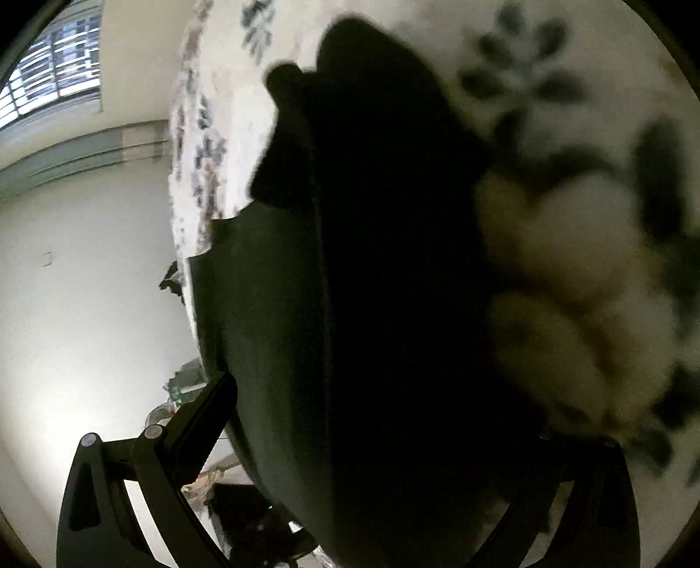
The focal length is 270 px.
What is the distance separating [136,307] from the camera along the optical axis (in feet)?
4.697

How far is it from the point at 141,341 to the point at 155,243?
0.719 meters

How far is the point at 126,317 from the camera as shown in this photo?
138.3cm

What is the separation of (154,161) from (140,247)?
2.023 ft

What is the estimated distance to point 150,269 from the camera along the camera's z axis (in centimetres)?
147.6

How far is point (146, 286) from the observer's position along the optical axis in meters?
1.471

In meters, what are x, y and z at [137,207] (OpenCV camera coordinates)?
(-1.543, -0.652, 1.356)

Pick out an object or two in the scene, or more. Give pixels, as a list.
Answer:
- cloth (372, 262)

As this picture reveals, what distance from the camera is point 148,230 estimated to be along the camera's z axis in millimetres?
1435

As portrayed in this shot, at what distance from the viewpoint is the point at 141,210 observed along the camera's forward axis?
1.381 m

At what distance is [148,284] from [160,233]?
1.217ft

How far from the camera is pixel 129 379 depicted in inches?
55.33

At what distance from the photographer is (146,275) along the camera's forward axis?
1.463 metres

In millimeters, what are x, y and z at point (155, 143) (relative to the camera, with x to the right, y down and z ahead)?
(-1225, -962, 1104)
